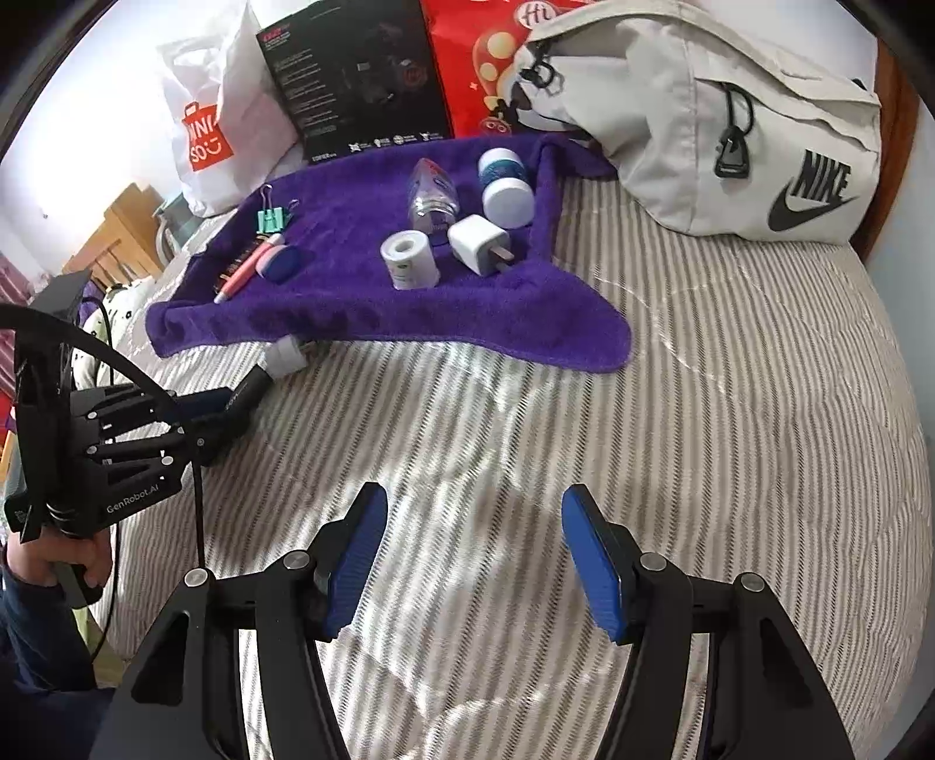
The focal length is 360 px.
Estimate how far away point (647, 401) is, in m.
0.164
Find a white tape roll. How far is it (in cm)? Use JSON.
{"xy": [407, 257], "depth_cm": 19.3}
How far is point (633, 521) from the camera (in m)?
0.140
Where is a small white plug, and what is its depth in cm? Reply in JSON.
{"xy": [478, 244], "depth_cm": 19.3}
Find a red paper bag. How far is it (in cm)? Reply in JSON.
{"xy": [475, 106], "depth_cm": 27.1}
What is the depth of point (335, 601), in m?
0.066
